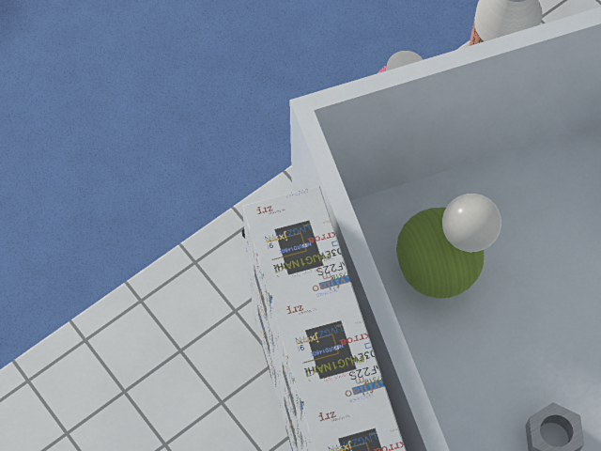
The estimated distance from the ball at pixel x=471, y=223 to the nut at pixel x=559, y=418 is 16.7 cm.
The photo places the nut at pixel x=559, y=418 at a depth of 101.0 cm.
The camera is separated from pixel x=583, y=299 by 106.5 cm.
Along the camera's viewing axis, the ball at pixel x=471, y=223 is 97.3 cm out.
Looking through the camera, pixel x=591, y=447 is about 101.4 cm away.
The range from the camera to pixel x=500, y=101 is 103.3 cm.
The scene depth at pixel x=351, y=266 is 90.9 cm.
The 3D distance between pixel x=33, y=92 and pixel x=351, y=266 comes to 134.2 cm.
